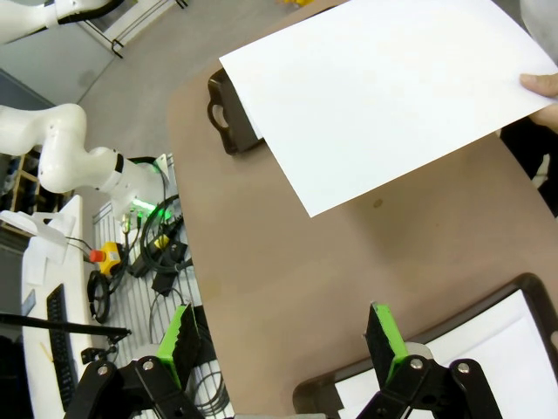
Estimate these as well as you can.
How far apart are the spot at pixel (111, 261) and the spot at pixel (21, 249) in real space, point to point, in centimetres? 232.4
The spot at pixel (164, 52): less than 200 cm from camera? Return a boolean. False
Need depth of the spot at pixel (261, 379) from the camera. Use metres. 0.464
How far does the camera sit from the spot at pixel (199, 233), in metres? 0.614
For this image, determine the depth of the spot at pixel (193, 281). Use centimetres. 75.6
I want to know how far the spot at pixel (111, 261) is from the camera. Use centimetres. 84.7
